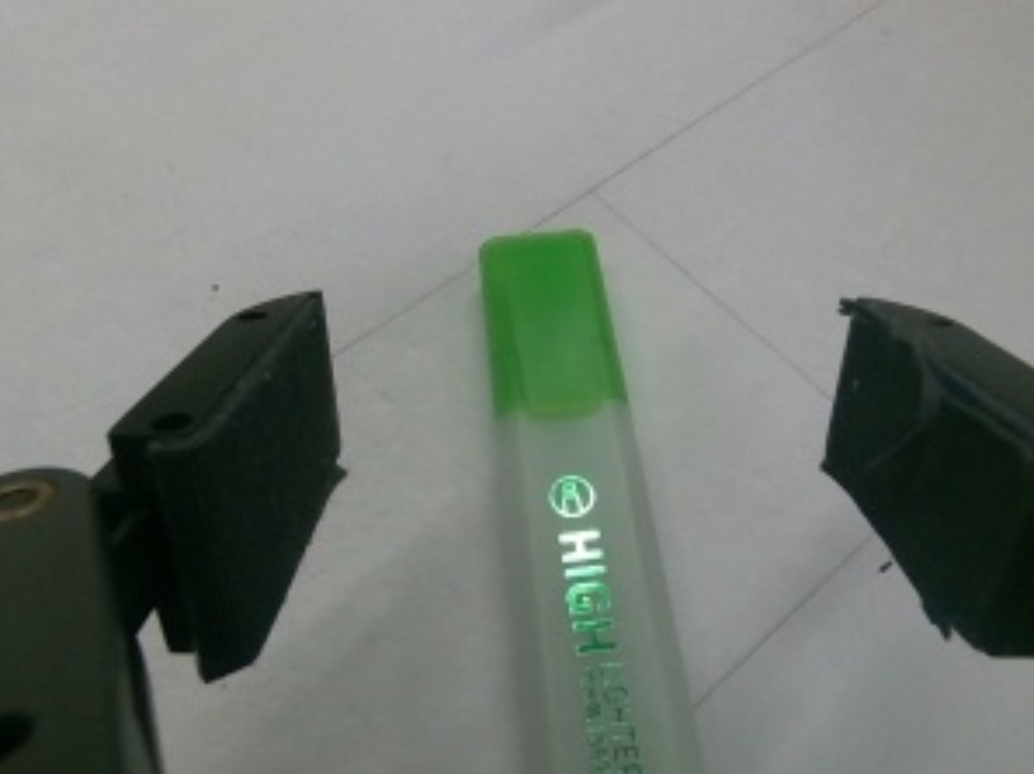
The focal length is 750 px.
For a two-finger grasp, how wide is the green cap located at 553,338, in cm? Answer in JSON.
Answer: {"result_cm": 2.2}
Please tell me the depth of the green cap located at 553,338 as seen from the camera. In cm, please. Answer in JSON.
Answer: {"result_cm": 14.0}
